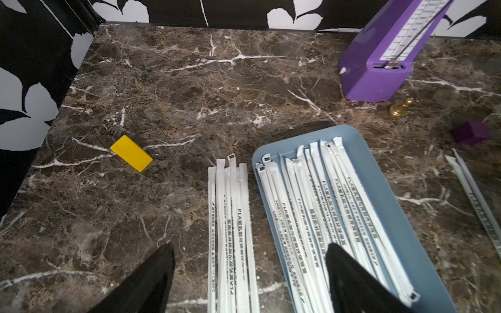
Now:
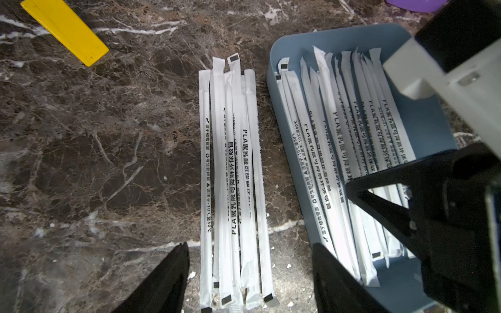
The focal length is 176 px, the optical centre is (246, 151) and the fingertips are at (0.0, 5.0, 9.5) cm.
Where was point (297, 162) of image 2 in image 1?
[276, 234]
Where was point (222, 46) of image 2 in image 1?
[224, 148]
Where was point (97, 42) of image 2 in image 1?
[145, 155]
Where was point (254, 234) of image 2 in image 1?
[247, 294]
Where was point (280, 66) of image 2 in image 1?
[263, 159]
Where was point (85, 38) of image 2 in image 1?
[139, 155]
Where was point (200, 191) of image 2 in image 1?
[208, 258]
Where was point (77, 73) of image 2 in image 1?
[133, 177]
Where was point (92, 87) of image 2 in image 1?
[141, 185]
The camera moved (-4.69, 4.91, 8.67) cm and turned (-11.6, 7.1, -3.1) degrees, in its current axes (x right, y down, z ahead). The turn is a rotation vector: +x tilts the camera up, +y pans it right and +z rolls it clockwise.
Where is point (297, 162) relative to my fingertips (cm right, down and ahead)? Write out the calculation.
Match in image 1: (276, 234)
Lens distortion: small
Without the rotation = (276, 234) rotated by (11.6, -7.1, 3.1) degrees = (249, 194)
Shift in x = 249 - 297 = -48 px
Pixels from centre = 249 - 246 = 3 px
Depth = (focal length * move right - pixels from centre * move ahead) / shift = (176 * (-4.69) - 3 * 8.67) / (-48) = (-825.44 - 26.01) / (-48) = -851.45 / (-48) = 17.7 cm
Right of the camera = (x - centre x) * depth / focal length = (297 - 246) * 17.7 / 176 = 5.1 cm
Down from the camera = (y - centre y) * depth / focal length = (162 - 151) * 17.7 / 176 = 1.1 cm
From the fingertips = (right, down, depth) - fingertips = (5.1, 1.1, 17.7) - (0.0, 5.0, 9.5) = (5.1, -3.9, 8.2) cm
Would closing now pinch that exact spot? no
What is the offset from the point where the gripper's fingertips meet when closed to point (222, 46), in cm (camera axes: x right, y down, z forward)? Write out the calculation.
Match in image 1: (224, 148)
Lens distortion: small, but non-square pixels can throw off triangulation
Depth ≈ 21.8 cm
Right of the camera ≈ -2.9 cm
Down from the camera ≈ -12.2 cm
From the fingertips = (right, down, depth) - fingertips = (-2.9, -12.2, 21.8) - (0.0, 5.0, 9.5) = (-2.9, -17.2, 12.3) cm
Would closing now pinch that exact spot? no
